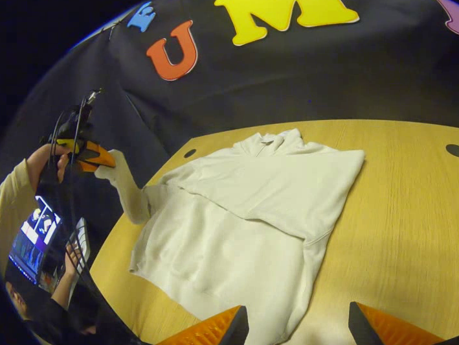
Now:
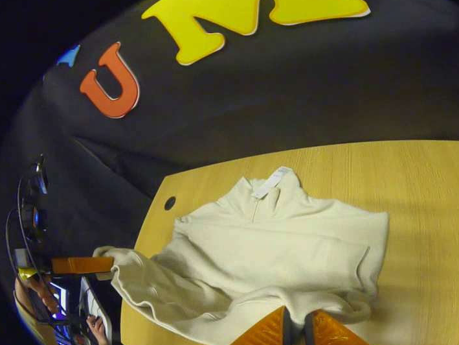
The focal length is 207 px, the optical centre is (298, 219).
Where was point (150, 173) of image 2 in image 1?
[177, 135]
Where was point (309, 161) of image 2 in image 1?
[310, 130]
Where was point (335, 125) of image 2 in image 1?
[336, 103]
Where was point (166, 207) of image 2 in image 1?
[185, 156]
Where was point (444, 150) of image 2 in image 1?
[427, 129]
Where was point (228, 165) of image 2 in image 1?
[247, 130]
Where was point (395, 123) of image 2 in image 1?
[385, 105]
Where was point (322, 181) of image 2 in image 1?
[317, 139]
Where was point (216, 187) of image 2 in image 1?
[232, 143]
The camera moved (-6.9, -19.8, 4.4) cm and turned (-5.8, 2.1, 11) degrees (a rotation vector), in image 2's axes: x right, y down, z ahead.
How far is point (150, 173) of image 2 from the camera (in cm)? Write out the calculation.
Match in image 1: (177, 135)
Lens distortion: too large to triangulate
Estimated depth ≈ 68.5 cm
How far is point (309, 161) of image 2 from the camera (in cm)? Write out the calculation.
Match in image 1: (310, 130)
Lens distortion: too large to triangulate
Estimated depth ≈ 48.0 cm
